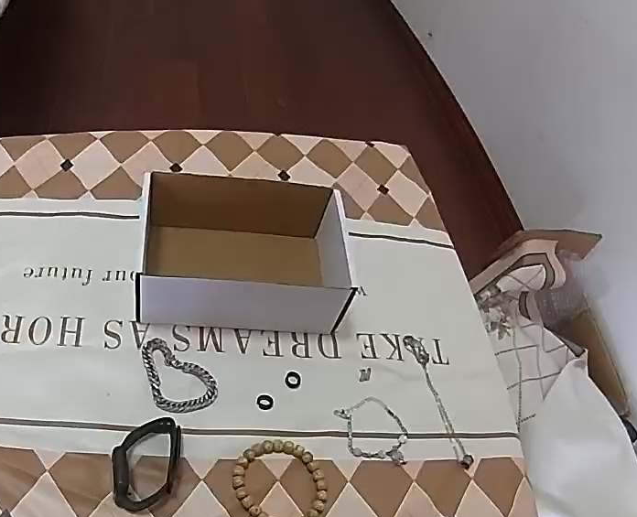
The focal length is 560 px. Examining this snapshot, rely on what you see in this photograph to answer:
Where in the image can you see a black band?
(145, 464)

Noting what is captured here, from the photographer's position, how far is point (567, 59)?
1135 mm

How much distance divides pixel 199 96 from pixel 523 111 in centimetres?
83.3

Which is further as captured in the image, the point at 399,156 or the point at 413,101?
the point at 413,101

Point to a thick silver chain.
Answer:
(179, 371)

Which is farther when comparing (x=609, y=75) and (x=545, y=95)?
(x=545, y=95)

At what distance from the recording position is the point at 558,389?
2.885ft

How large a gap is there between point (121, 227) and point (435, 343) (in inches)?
13.03

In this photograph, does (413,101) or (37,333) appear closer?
(37,333)

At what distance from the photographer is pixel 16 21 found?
1.539m

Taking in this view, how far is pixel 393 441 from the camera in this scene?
1.533 ft

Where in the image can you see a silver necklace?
[444,404]

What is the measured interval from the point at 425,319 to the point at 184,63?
1.250 m

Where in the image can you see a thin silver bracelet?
(373, 431)

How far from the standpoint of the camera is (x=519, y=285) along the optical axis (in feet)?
3.047

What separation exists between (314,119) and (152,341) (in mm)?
1140

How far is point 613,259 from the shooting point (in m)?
1.017

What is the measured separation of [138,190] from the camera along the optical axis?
56.8 cm

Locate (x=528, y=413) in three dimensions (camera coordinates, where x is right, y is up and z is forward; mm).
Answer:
(346, -228, 834)

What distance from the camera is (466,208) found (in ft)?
4.713

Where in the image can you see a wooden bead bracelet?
(280,487)

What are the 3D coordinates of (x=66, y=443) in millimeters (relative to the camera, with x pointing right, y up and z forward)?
(-193, -141, 385)
